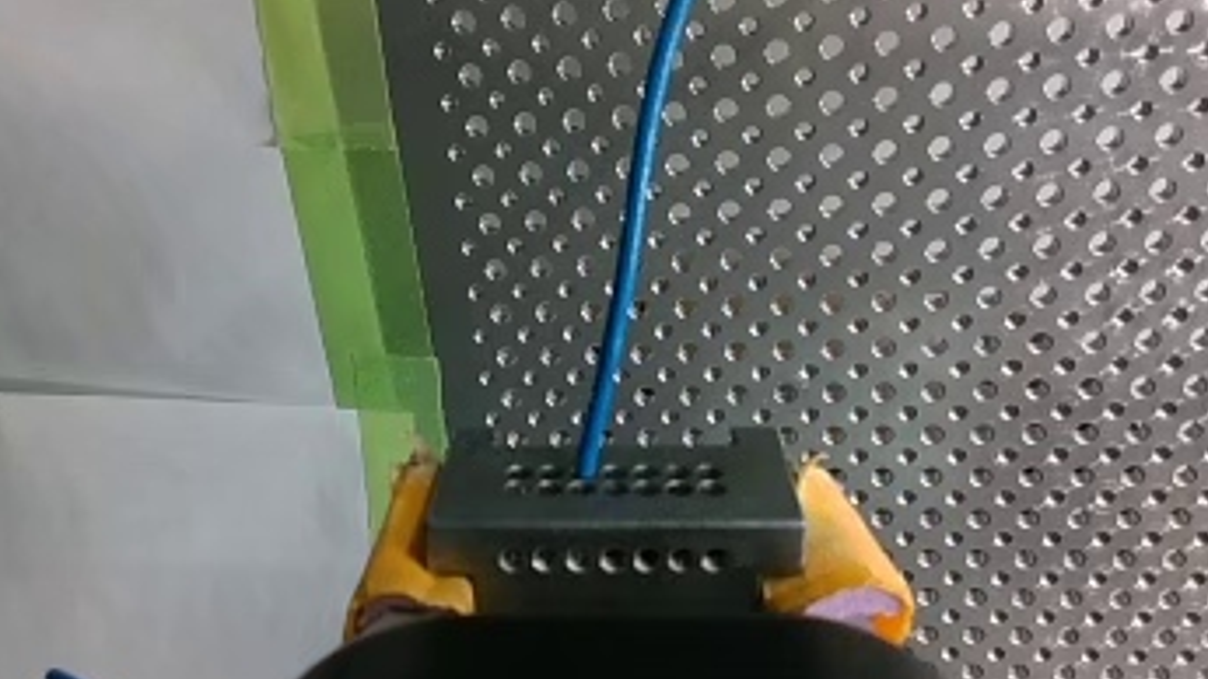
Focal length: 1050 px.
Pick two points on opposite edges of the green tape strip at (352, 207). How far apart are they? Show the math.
Physical size ≈ 4.7 cm
Edges: (301, 216), (404, 199)
Apparent size = √((404 − 301)² + (216 − 199)²) = 104 px
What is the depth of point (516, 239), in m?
0.441
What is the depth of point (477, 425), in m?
0.476
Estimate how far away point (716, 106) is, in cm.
40.9
